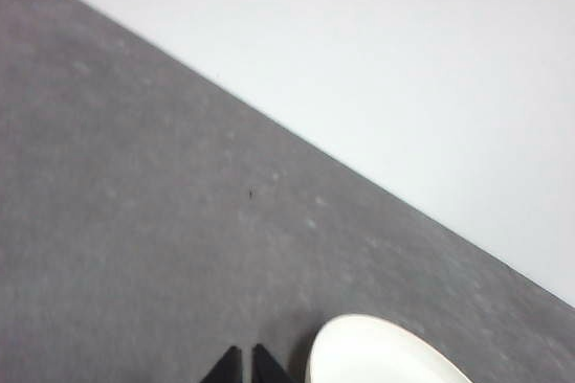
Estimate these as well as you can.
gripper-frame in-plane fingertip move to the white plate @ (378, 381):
right 9.7 cm, down 15.0 cm
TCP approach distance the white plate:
19.4 cm
